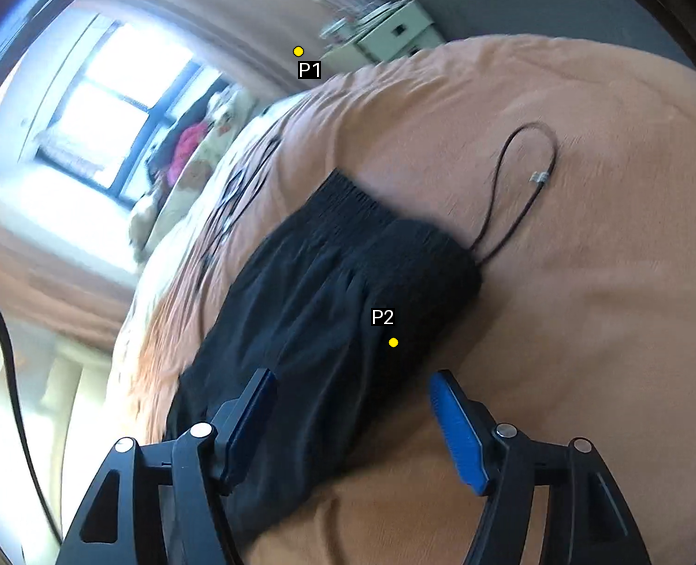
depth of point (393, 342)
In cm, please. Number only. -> 13.2
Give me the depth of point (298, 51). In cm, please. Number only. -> 110.4
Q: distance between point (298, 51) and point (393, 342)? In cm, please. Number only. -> 156.3
